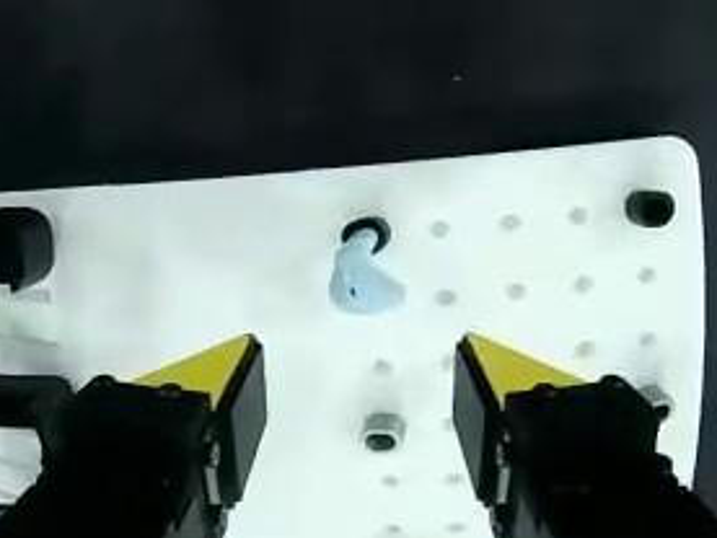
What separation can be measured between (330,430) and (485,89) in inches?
4.52

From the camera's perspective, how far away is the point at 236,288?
16.6cm

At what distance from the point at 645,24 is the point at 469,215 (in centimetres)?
8.3

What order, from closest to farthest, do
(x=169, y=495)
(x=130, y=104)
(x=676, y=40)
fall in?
1. (x=169, y=495)
2. (x=676, y=40)
3. (x=130, y=104)

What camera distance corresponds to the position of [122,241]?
0.564 feet

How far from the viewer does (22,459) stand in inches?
7.73

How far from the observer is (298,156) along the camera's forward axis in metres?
0.165

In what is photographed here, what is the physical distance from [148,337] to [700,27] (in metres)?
0.207

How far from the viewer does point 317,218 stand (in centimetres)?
15.9

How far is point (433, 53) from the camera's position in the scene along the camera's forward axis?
154 millimetres

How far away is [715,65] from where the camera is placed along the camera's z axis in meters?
0.137

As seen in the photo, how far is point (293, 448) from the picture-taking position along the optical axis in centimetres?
17.1

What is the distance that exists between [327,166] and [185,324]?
0.069m

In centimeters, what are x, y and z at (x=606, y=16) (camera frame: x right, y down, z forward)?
(7.7, -7.4, 14.2)

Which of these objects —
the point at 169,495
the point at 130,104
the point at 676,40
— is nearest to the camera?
the point at 169,495

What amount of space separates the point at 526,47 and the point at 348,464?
140 millimetres

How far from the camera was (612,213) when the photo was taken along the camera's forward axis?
0.144 meters

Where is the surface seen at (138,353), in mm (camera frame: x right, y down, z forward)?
(-74, 31, 176)

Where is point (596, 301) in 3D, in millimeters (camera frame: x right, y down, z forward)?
(68, 12, 148)

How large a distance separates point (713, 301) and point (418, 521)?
0.382 ft

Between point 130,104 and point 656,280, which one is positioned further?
point 130,104

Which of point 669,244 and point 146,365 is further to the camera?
point 146,365
